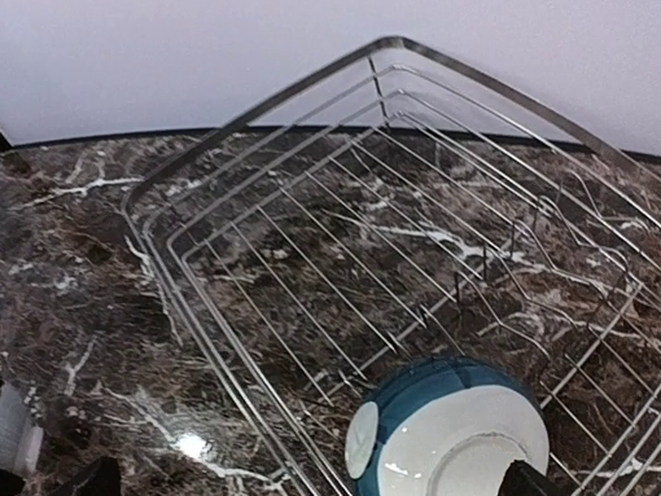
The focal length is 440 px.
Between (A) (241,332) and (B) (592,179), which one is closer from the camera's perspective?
(A) (241,332)

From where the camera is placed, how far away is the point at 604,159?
41.4 cm

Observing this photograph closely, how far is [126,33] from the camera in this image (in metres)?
0.467

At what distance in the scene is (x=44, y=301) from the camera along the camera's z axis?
1.440 ft

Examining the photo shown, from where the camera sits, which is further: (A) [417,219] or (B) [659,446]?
(A) [417,219]

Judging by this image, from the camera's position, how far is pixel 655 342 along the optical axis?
0.298 metres

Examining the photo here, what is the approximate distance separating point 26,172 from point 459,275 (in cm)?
67.6

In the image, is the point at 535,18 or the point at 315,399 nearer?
the point at 315,399

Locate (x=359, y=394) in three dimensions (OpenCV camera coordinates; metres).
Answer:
(0.023, 0.111, 0.326)

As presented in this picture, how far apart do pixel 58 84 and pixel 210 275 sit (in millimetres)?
430

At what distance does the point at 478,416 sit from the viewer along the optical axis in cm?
18.7

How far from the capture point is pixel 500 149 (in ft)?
1.457

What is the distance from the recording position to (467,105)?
45.5cm

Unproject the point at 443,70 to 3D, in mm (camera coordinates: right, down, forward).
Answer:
(119, -185, 428)

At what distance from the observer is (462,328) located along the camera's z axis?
342 millimetres

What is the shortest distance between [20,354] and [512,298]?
507mm

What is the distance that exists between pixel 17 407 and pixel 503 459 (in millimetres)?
355
